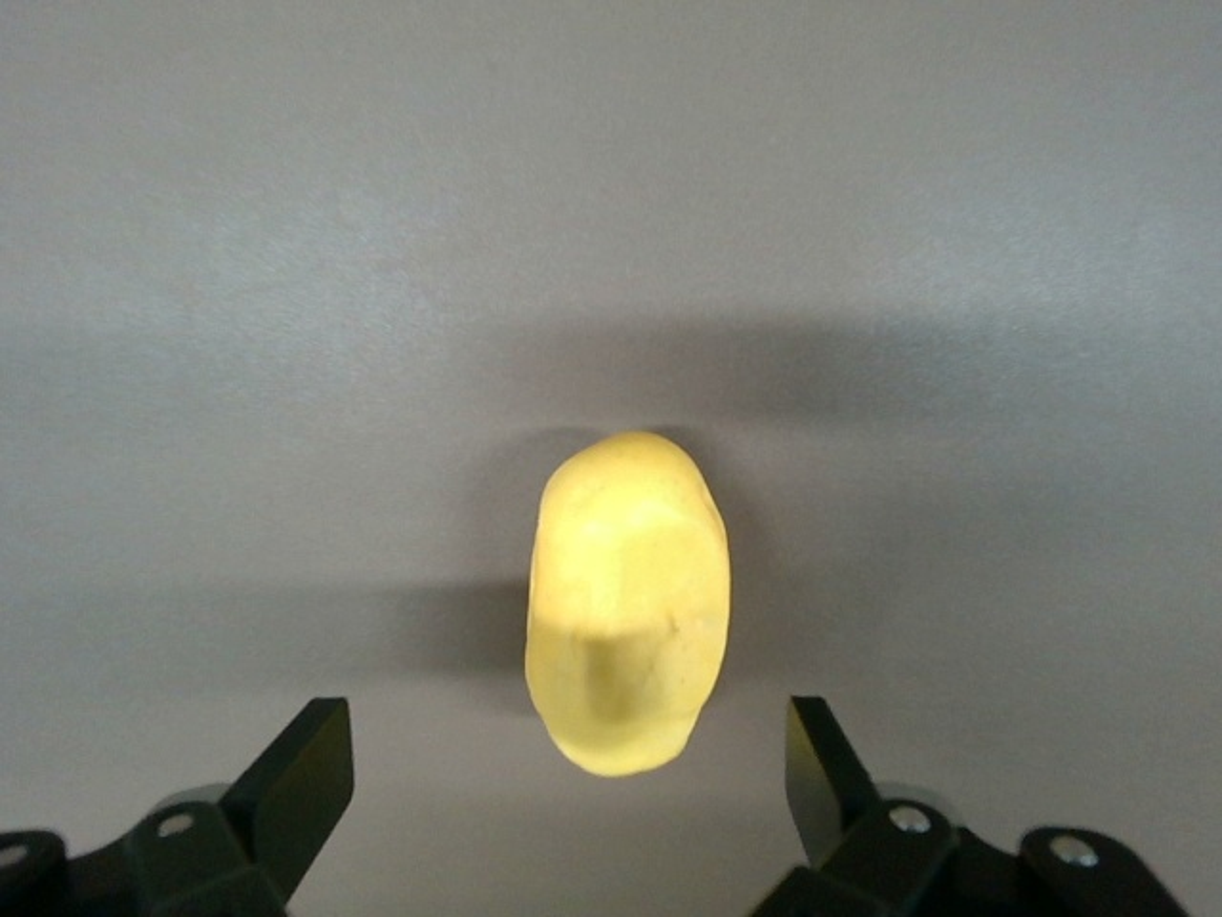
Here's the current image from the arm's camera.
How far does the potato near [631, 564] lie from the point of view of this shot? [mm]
164 mm
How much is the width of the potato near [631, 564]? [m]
0.047 m
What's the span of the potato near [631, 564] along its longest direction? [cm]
8.3 cm
